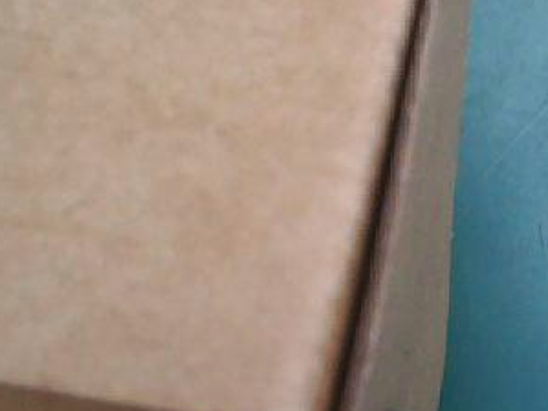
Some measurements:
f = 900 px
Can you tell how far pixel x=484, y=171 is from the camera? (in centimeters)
About 28.8 cm.

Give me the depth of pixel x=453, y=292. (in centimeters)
About 28.6 cm.

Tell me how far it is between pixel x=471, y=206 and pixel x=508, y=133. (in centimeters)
About 2.6 cm.

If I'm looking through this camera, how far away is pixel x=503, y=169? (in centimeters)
About 28.6 cm.

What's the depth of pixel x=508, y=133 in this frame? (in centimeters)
About 28.7 cm.

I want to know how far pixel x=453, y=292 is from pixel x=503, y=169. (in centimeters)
About 4.2 cm.

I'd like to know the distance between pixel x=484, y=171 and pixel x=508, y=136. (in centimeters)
About 1.3 cm.

